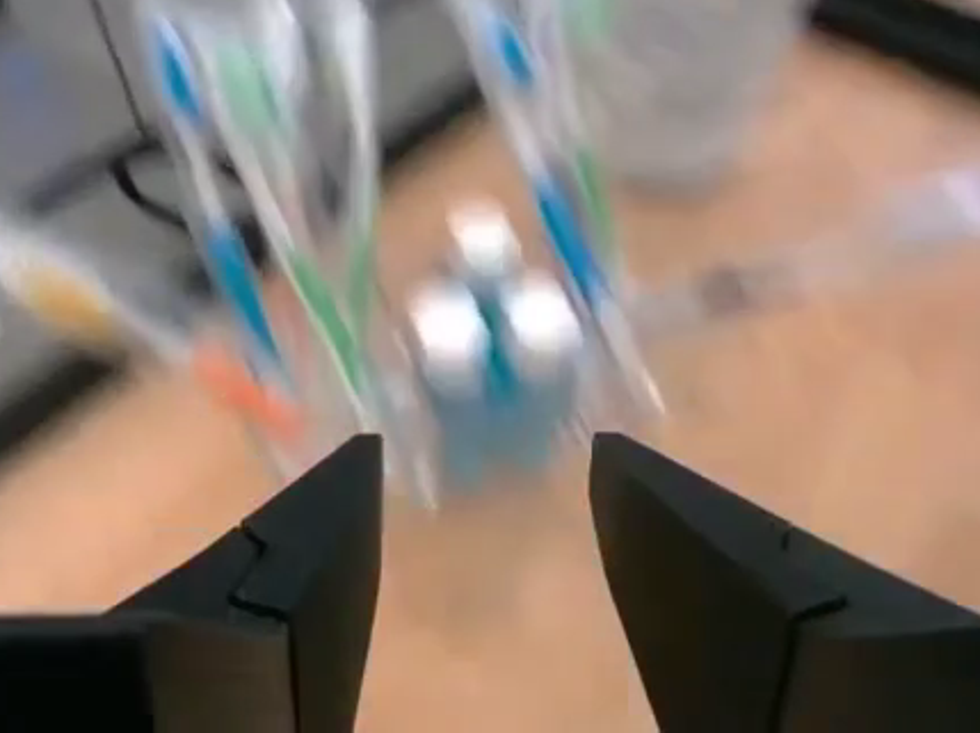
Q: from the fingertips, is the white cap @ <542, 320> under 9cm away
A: No
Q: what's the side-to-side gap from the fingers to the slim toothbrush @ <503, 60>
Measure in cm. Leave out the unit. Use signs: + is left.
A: -1.5
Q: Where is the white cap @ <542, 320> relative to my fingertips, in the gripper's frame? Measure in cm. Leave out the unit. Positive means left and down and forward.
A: [-3.0, 2.3, 12.8]
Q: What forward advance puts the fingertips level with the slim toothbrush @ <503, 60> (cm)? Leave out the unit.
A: 13.4
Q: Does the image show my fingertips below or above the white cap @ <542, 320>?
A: Below
